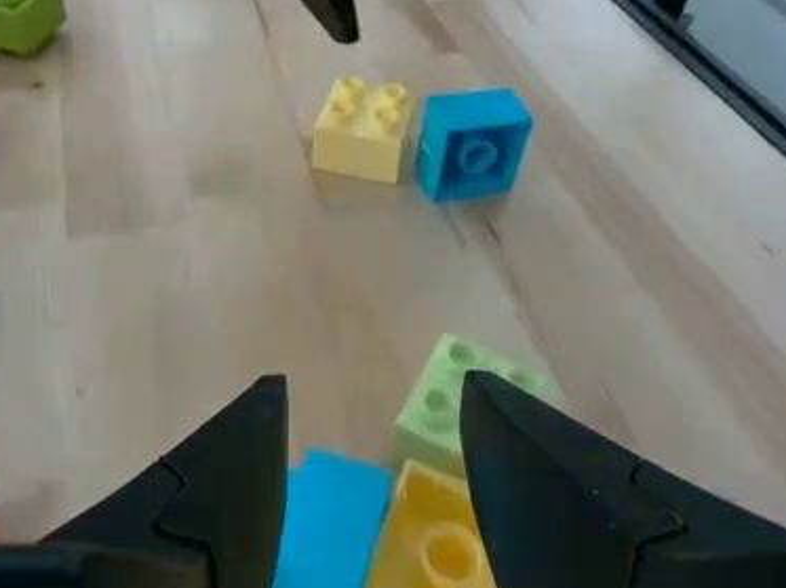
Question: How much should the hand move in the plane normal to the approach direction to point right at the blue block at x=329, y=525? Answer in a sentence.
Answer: Aligning the claw with the blue block at x=329, y=525 in the gripper frame takes 0.8 centimeters left and 3.7 centimeters down.

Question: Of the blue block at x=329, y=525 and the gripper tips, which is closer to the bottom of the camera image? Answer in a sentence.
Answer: The blue block at x=329, y=525 is nearer the bottom of the camera image than the gripper tips.

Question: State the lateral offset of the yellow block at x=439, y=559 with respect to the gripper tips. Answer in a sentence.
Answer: Centering the tool tip on the yellow block at x=439, y=559 calls for a sideways translation of 1.5 centimeters right.

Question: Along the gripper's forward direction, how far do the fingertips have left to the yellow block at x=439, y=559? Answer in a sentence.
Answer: Ignoring sideways offset, the yellow block at x=439, y=559 is ahead of the fingertips along the gripper's axis by 1.8 centimeters.

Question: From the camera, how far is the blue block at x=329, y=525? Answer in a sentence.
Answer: The distance between the lens and the blue block at x=329, y=525 is 13.6 centimeters.

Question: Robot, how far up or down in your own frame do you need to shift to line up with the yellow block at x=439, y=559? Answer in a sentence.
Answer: Seen from the wrist camera, the yellow block at x=439, y=559 sits off the gripper axis vertically, at 4.8 centimeters down.

